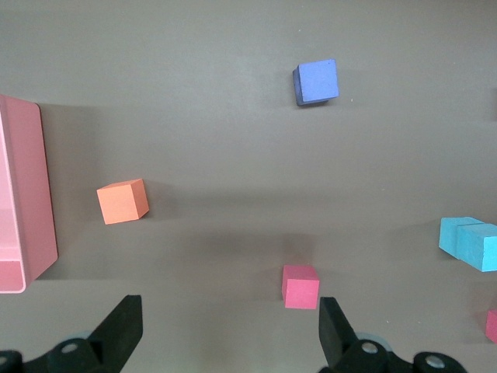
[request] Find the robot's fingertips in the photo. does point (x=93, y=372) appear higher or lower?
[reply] lower
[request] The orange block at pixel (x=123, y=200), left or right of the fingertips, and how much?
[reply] 20.7cm to the left
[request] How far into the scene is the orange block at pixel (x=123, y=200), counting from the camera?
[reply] around 50.8cm
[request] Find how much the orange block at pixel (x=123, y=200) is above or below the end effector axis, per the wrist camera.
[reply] 1.5cm up
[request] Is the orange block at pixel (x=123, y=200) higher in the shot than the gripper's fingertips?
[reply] yes
